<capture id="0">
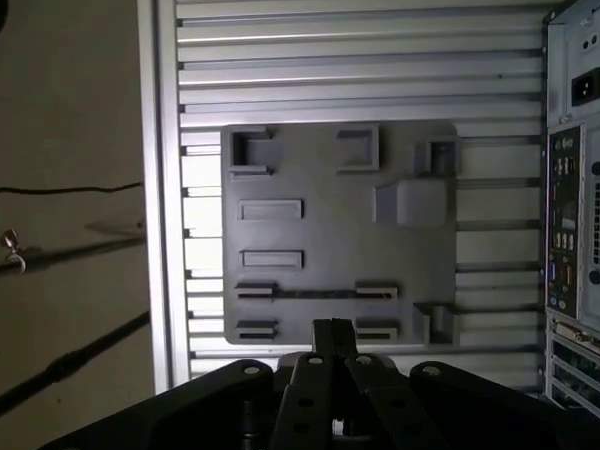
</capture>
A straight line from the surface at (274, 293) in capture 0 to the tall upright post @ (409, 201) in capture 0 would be 18 cm long.
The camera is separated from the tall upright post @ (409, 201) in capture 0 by 23 cm.
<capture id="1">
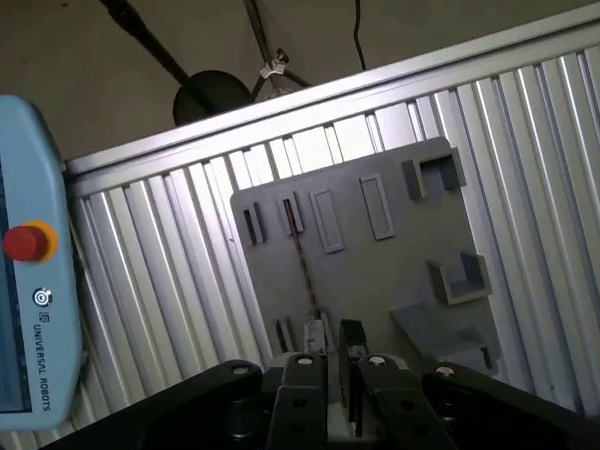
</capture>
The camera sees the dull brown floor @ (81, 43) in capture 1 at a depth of 110 cm.
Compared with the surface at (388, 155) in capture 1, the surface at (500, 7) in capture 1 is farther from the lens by 72 cm.
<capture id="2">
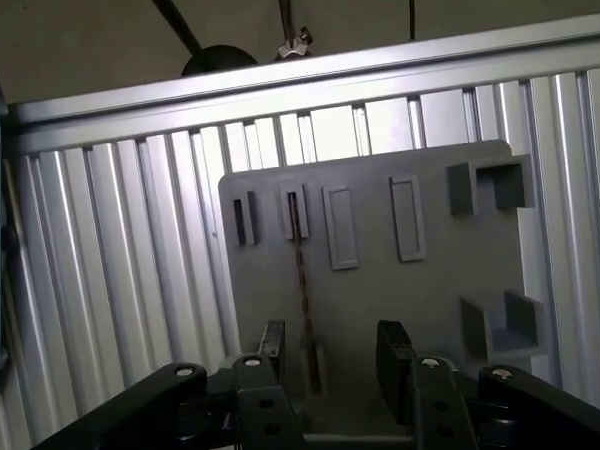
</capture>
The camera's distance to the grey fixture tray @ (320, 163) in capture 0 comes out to 36 cm.
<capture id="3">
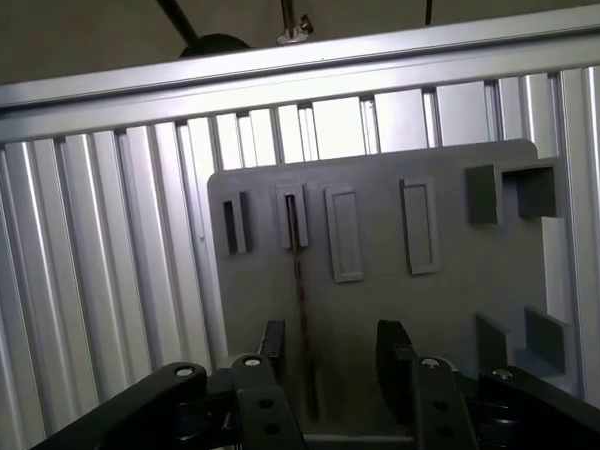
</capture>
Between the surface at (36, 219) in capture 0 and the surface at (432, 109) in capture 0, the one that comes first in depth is the surface at (432, 109) in capture 0.
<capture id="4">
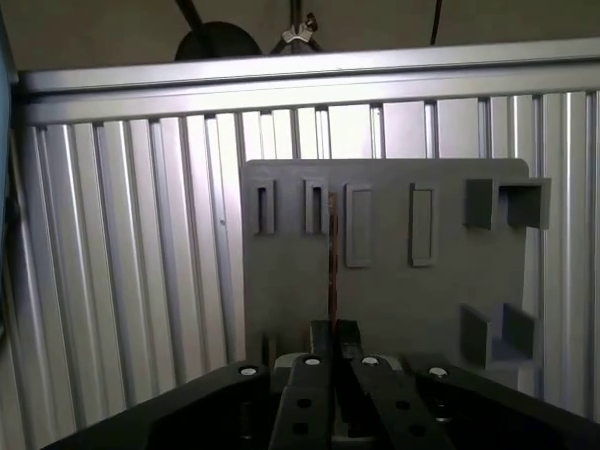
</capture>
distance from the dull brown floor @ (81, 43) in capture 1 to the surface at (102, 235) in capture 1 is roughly 99 cm
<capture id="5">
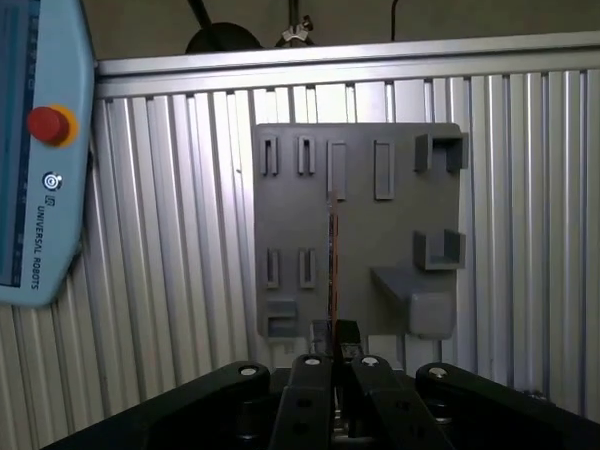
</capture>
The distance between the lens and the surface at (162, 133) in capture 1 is 37 cm.
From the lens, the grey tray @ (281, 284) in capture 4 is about 28 cm away.
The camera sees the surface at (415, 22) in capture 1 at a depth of 109 cm.
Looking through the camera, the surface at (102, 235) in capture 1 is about 38 cm away.
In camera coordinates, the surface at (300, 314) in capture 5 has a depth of 41 cm.
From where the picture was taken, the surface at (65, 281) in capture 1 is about 34 cm away.
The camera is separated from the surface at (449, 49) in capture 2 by 27 cm.
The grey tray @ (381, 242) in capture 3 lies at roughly 24 cm from the camera.
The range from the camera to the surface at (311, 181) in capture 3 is 24 cm.
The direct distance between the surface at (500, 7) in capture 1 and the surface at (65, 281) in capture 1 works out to 124 cm.
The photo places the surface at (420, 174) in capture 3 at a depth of 24 cm.
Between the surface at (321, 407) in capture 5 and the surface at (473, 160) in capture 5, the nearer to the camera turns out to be the surface at (321, 407) in capture 5.
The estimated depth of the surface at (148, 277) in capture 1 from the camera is 37 cm.
